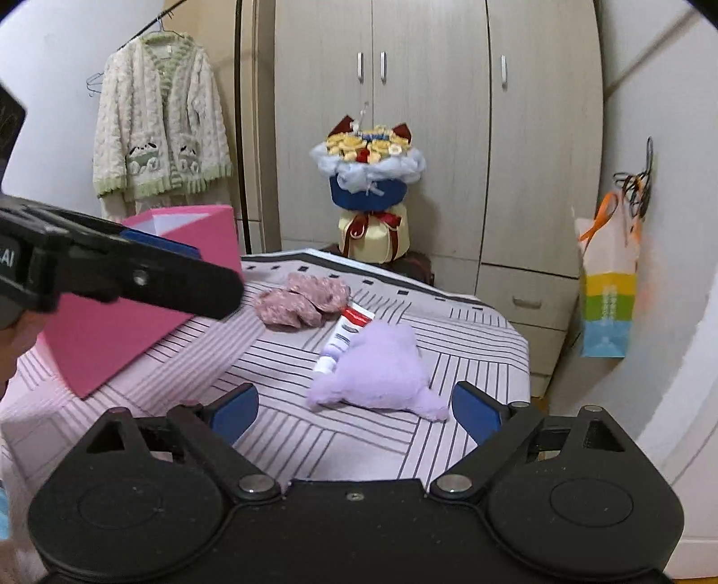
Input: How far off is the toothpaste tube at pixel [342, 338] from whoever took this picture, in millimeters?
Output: 313 millimeters.
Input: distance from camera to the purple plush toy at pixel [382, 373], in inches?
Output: 10.0 inches.
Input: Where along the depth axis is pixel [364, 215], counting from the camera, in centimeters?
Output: 84.4 centimeters.
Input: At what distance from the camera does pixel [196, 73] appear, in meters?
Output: 0.938 meters.
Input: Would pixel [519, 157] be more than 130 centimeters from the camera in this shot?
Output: No.
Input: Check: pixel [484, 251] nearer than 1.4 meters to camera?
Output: Yes.
